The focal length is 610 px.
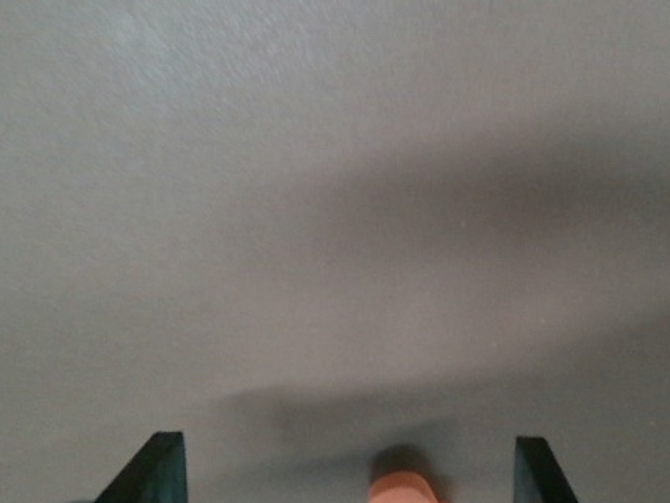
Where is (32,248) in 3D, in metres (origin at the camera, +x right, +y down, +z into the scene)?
(-0.088, -0.001, 0.187)

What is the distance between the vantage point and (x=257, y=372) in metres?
0.186

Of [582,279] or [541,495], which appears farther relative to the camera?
[582,279]

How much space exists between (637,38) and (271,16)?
0.317ft

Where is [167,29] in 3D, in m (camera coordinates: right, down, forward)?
(-0.045, -0.060, 0.167)

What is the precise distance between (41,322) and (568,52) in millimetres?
170

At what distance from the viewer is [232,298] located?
182 millimetres

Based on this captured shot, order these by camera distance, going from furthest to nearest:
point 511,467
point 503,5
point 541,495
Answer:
point 511,467 > point 503,5 > point 541,495

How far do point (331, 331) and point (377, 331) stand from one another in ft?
0.044

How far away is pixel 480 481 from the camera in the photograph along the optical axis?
18.5cm

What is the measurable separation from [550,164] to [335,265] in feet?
0.217

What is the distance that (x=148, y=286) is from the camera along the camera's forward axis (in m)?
0.184

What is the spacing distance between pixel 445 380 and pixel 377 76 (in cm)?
8.9

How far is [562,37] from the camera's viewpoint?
0.153 metres

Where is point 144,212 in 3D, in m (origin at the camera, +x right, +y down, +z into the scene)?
(-0.054, -0.011, 0.179)

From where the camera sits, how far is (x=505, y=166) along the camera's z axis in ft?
0.533

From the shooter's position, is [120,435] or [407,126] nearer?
[407,126]

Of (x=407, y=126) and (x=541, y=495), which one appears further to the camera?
(x=407, y=126)

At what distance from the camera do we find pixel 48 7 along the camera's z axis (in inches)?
6.70

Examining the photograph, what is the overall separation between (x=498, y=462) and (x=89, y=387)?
0.127 metres

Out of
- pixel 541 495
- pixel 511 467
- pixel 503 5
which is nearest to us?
pixel 541 495

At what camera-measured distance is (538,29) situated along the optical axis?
0.153 meters

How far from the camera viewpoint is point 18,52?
0.571ft
